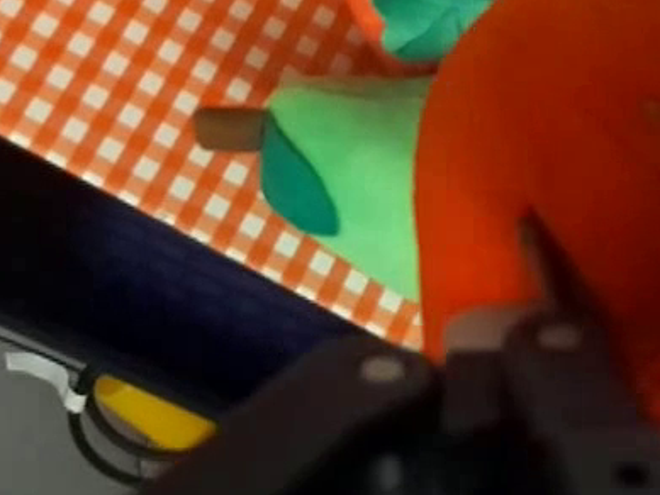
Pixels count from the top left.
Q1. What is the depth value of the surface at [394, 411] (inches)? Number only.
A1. 4.6

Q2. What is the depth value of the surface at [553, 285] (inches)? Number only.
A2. 5.6

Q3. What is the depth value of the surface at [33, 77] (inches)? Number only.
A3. 13.2

